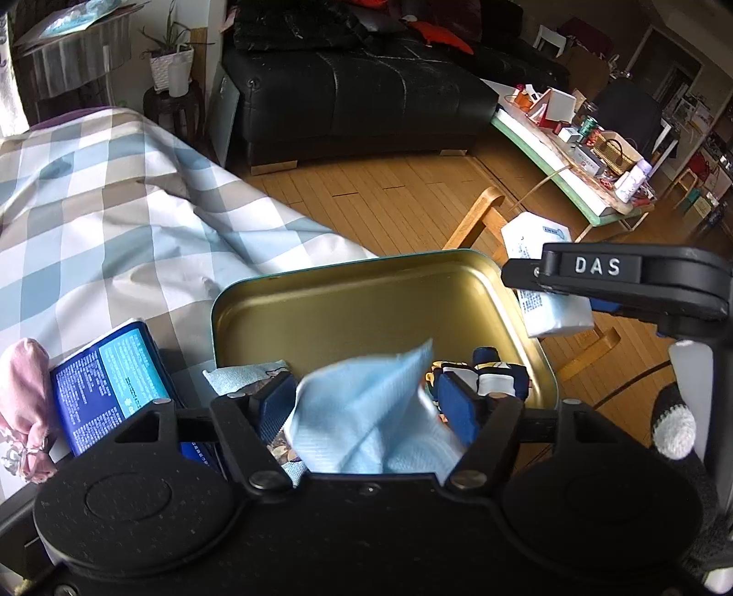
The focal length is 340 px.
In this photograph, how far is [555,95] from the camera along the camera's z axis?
1007 mm

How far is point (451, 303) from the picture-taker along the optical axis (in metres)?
0.365

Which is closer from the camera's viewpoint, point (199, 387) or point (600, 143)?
point (199, 387)

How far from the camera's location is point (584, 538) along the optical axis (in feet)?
0.124

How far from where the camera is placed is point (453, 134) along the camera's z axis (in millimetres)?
1215

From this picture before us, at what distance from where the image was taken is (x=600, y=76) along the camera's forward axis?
209.5 cm

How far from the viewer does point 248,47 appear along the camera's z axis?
731 mm

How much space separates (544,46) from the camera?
2512 millimetres

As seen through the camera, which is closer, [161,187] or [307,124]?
[161,187]

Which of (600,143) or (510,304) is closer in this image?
(510,304)

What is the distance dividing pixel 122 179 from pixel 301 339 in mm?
338

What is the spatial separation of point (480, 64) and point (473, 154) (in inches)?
32.72

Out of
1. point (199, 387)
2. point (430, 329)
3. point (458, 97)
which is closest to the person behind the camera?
point (199, 387)

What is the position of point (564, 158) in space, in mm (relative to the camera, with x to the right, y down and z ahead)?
(704, -506, 1021)

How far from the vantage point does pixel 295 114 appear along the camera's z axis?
0.827m

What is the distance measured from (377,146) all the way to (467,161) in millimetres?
484

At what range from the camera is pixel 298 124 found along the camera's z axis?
33.98 inches

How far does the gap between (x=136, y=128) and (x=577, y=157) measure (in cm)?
132.1

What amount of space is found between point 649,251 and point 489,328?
0.280 meters

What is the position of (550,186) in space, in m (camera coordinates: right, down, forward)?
(0.885, -0.548, 1.448)

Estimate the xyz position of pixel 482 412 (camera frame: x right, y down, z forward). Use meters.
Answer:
(0.035, 0.035, 0.099)

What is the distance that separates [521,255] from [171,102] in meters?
1.022

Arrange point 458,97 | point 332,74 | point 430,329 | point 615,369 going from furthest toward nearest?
1. point 458,97
2. point 615,369
3. point 332,74
4. point 430,329
